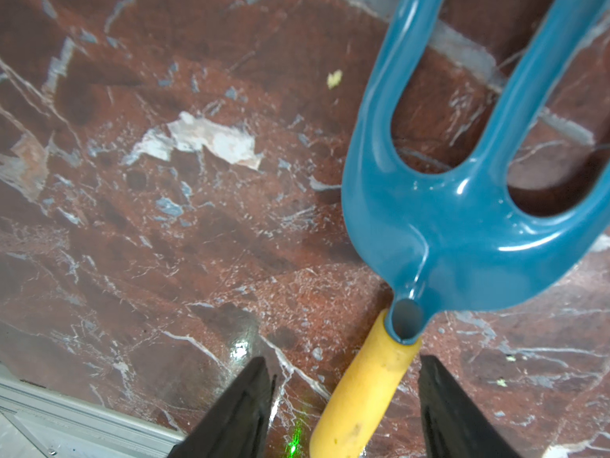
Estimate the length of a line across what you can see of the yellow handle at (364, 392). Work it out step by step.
Actual size ≈ 2.0 cm
Edge pixels: (340, 379), (387, 405)
Size in pixels = √((387 − 340)² + (405 − 379)²) = 54 px
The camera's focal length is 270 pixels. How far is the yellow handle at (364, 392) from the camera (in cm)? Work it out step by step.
Depth = focal length × actual size / size in pixels = 270 × 2.0 / 54 = 10.0 cm
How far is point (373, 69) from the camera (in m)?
0.07
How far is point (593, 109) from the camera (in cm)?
6.4
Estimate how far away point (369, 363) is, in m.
0.10
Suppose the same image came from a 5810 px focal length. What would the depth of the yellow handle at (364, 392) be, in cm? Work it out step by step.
Depth = focal length × actual size / size in pixels = 5810 × 2.0 / 54 = 215.2 cm
